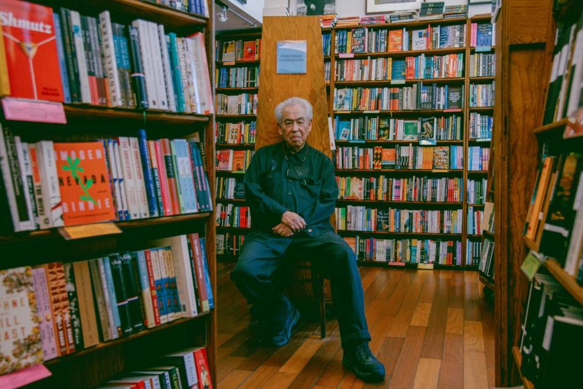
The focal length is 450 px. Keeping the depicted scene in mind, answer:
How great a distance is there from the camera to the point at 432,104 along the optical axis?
4.36 m

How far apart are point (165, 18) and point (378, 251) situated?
341cm

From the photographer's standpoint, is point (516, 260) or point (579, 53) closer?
point (579, 53)

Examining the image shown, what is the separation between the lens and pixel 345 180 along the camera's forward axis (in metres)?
4.61

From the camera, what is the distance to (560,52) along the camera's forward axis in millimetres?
1289

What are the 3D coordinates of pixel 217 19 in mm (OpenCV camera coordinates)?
(-744, -1763, 4571)

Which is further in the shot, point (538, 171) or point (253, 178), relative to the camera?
point (253, 178)

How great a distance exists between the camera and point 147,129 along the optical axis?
173 centimetres

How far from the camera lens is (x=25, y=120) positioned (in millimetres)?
1154

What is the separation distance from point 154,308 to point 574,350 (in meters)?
1.21

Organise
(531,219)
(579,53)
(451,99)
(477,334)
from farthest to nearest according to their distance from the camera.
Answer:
(451,99) → (477,334) → (531,219) → (579,53)

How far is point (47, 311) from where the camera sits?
125 centimetres

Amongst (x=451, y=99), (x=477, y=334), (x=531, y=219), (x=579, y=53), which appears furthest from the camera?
(x=451, y=99)

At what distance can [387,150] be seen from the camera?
449cm

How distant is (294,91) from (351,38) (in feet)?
6.71

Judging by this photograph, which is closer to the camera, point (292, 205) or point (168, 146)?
point (168, 146)

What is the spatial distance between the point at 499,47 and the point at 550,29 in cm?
29

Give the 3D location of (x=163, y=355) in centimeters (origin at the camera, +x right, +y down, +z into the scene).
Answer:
(-48, 60, 171)

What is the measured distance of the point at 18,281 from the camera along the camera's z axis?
1202 millimetres

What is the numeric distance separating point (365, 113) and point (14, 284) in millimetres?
3853

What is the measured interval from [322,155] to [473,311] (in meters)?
1.44

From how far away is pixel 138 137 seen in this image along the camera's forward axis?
151 centimetres

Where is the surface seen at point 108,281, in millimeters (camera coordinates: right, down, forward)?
(-570, 271, 1416)
